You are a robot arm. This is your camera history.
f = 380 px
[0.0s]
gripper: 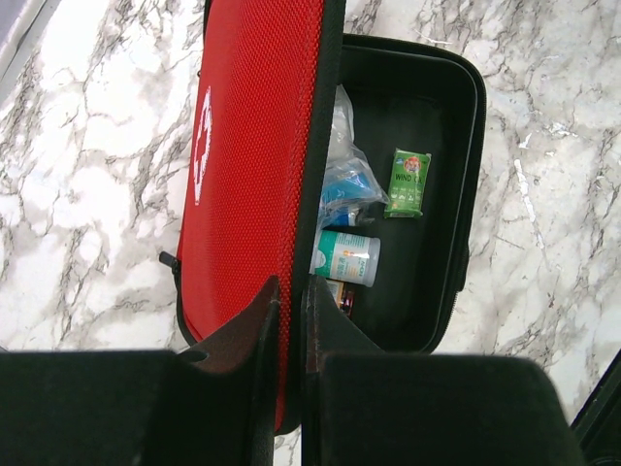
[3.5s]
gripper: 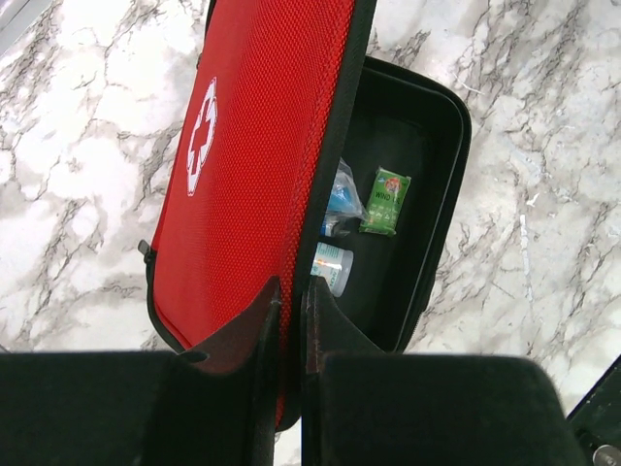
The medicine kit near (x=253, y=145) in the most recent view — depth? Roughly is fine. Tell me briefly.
Close to 15 cm.
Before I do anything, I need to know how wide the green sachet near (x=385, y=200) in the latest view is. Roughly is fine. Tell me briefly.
Just about 3 cm.
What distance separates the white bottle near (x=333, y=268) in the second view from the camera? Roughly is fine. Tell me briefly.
Maybe 34 cm.
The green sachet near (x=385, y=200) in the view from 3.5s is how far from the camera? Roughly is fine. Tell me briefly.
37 cm.
